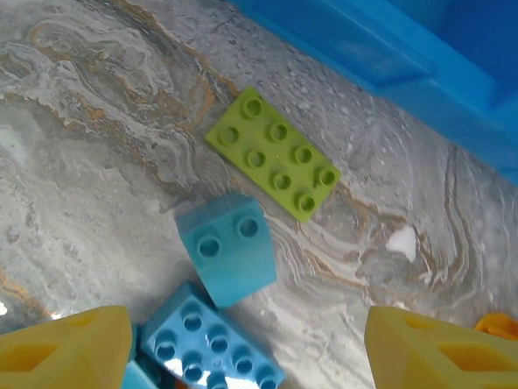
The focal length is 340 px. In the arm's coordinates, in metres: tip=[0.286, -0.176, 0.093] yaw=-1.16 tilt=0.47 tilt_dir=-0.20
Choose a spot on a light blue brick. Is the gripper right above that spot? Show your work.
Light blue brick: pixel (225, 234)
Where the gripper would land: (216, 278)
Offset right in the picture ≈ 0.002 m
Offset up in the picture ≈ 0.018 m
Picture right, in the arm's axes = (cos(yaw), sin(yaw)) = (cos(-1.16), sin(-1.16)) = (0.399, -0.917)
Picture up, in the arm's axes = (-sin(yaw), cos(yaw)) = (0.917, 0.399)
Move = offset right × picture right + offset up × picture up = 0.002 × (0.399, -0.917) + 0.018 × (0.917, 0.399) = (0.017, 0.005) m
Goal = tip + move = (0.286, -0.176) + (0.017, 0.005) = (0.303, -0.171) m
Distance to move = √(0.017² + 0.005²) = 0.018 m
Lined up (within 0.02 m)? 0.018 < 0.02, so yes
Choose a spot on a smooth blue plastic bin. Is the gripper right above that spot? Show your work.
Smooth blue plastic bin: pixel (431, 47)
Where the gripper would land: (216, 278)
Offset right in the picture ≈ 0.072 m
Offset up in the picture ≈ 0.085 m
Picture right, in the arm's axes = (cos(yaw), sin(yaw)) = (cos(-1.16), sin(-1.16)) = (0.399, -0.917)
Picture up, in the arm's axes = (-sin(yaw), cos(yaw)) = (0.917, 0.399)
Move = offset right × picture right + offset up × picture up = 0.072 × (0.399, -0.917) + 0.085 × (0.917, 0.399) = (0.107, -0.032) m
Goal = tip + move = (0.286, -0.176) + (0.107, -0.032) = (0.393, -0.208) m
Distance to move = √(0.107² + (-0.032)²) = 0.112 m
Lined up (within 0.02 m)? 0.112 ≥ 0.02, so no
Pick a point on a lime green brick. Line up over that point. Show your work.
Lime green brick: pixel (252, 135)
Where the gripper would land: (216, 278)
Offset right in the picture ≈ 0.021 m
Offset up in the picture ≈ 0.058 m
Picture right, in the arm's axes = (cos(yaw), sin(yaw)) = (cos(-1.16), sin(-1.16)) = (0.399, -0.917)
Picture up, in the arm's axes = (-sin(yaw), cos(yaw)) = (0.917, 0.399)
Move = offset right × picture right + offset up × picture up = 0.021 × (0.399, -0.917) + 0.058 × (0.917, 0.399) = (0.062, 0.004) m
Goal = tip + move = (0.286, -0.176) + (0.062, 0.004) = (0.348, -0.172) m
Distance to move = √(0.062² + 0.004²) = 0.062 m
Already lined up (within 0.02 m)? 0.062 ≥ 0.02, so no
